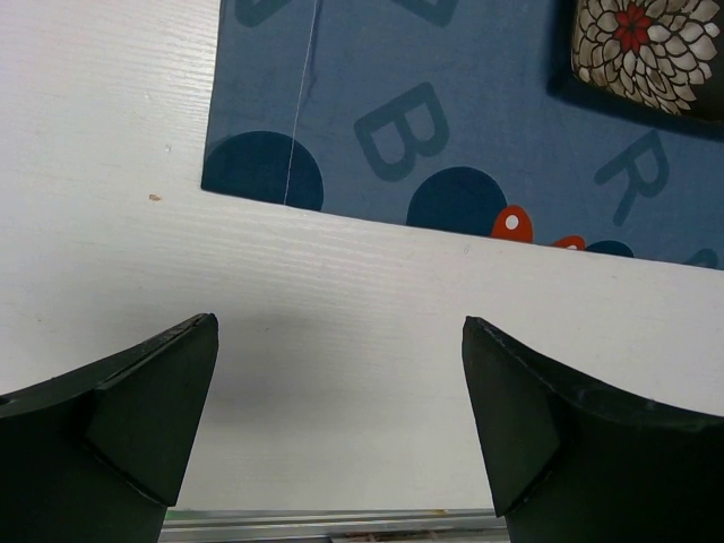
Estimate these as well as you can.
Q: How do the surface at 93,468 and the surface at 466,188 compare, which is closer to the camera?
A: The surface at 93,468
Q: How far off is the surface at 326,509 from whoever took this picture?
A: Around 322 millimetres
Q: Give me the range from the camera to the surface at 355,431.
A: Around 313 millimetres
